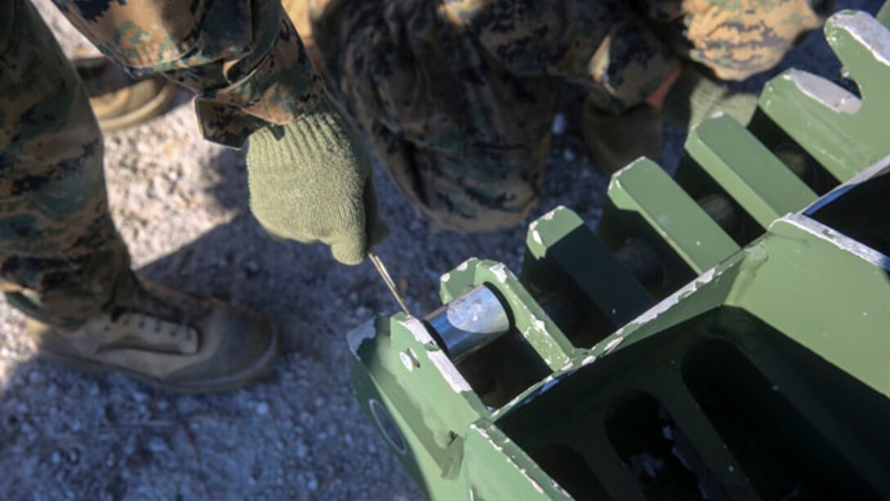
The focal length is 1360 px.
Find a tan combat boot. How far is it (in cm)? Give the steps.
Location: (167, 340)
Edges: (28, 330), (276, 346)
Apparent span = sqrt((276 - 28)**2 + (346 - 330)**2) = 249 px
Actual span ~ 28.1 cm
Depth = focal length * actual span / apparent span = 1360 * 28.1 / 249 = 153.5 cm
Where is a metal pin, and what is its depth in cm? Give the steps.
Location: (387, 279)
Edges: (368, 248), (408, 313)
Apparent span = sqrt((408 - 368)**2 + (313 - 248)**2) = 76 px
Actual span ~ 7.3 cm
Depth = focal length * actual span / apparent span = 1360 * 7.3 / 76 = 130.6 cm
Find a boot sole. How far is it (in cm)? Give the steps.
Location: (178, 388)
Edges: (39, 356), (271, 370)
Apparent span = sqrt((271 - 39)**2 + (370 - 356)**2) = 232 px
Actual span ~ 26.4 cm
Depth = focal length * actual span / apparent span = 1360 * 26.4 / 232 = 154.8 cm
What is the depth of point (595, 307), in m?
1.08
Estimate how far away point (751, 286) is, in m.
1.02
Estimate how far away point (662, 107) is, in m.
1.76
